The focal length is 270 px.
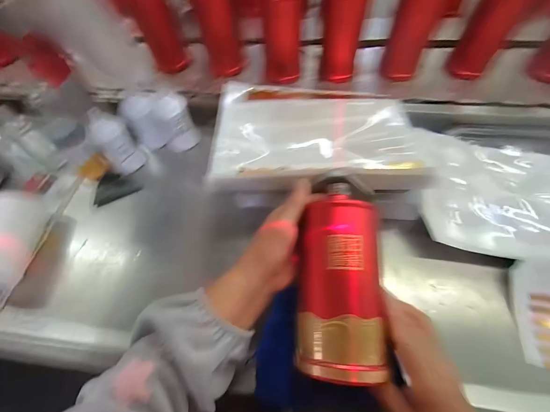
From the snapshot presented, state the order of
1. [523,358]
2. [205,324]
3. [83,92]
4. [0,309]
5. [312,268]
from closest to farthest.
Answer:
[205,324], [312,268], [523,358], [0,309], [83,92]

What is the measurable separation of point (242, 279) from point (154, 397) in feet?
0.38

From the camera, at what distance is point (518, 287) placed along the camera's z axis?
0.34 metres

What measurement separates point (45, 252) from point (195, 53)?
0.51m

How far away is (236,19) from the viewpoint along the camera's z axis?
51.5 centimetres

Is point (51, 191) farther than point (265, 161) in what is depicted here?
Yes

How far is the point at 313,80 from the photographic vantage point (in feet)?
1.88

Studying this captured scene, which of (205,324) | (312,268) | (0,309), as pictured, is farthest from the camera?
(0,309)

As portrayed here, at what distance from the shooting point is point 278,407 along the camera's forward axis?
0.28 metres

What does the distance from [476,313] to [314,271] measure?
24.6 centimetres

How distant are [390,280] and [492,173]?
27.0cm

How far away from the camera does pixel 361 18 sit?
0.48 m

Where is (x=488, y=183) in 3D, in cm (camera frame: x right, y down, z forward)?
(34.9, -3.7, 43.6)

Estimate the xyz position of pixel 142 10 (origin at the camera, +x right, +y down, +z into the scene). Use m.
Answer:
(-0.255, -0.378, 0.513)

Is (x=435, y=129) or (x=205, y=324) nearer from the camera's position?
(x=205, y=324)

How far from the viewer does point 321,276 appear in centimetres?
27.2

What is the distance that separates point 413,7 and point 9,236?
2.459 ft

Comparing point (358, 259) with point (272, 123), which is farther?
point (272, 123)

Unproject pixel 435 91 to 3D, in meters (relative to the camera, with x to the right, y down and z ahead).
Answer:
(0.322, -0.229, 0.534)

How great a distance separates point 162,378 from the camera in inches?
8.74

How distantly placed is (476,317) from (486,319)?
12 millimetres

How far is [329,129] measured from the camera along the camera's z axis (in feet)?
1.53

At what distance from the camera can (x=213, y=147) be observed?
433 millimetres
